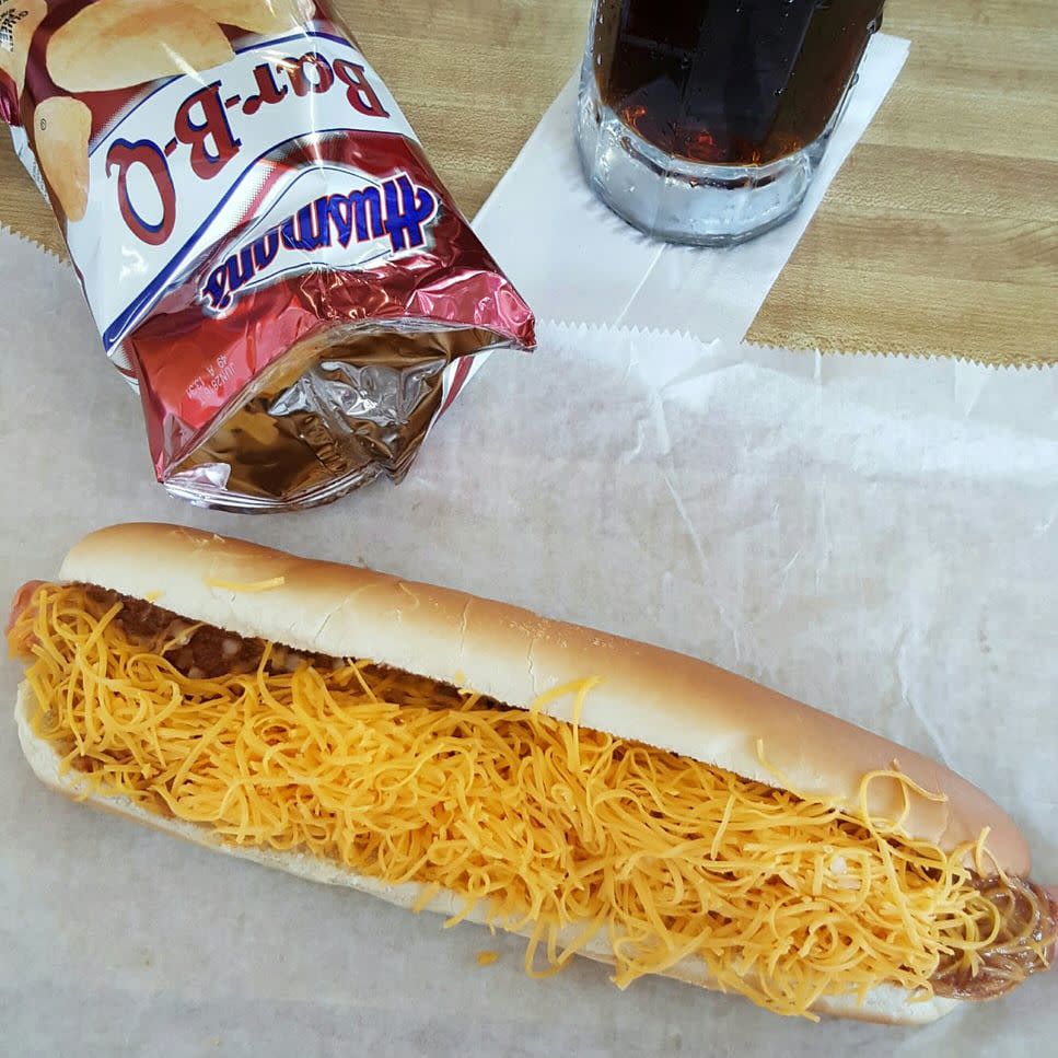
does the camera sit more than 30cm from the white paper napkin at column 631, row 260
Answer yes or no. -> yes
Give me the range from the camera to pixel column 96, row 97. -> 38.9cm
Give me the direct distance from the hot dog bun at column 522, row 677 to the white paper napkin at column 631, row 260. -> 16.1cm
